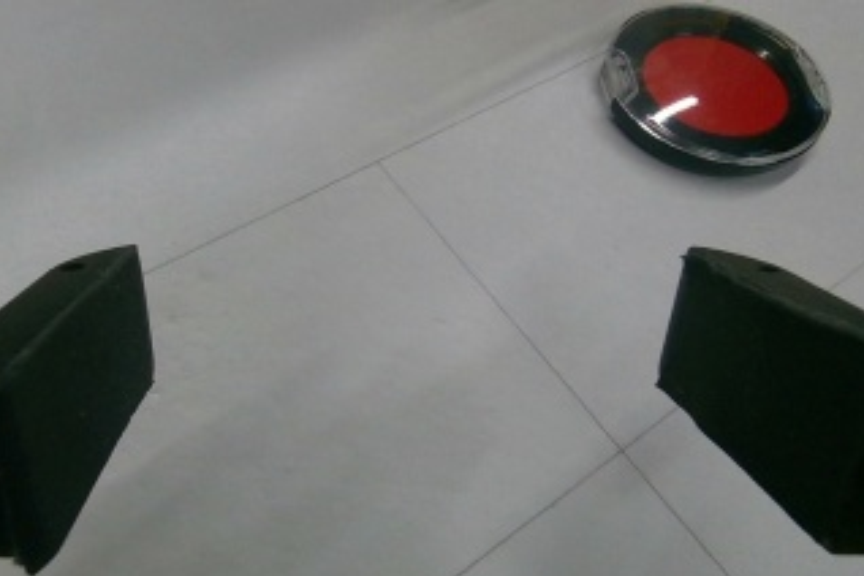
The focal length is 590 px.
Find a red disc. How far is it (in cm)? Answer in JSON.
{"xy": [707, 77], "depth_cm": 16.7}
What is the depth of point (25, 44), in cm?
17.2
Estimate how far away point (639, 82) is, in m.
0.165
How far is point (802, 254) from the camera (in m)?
0.149
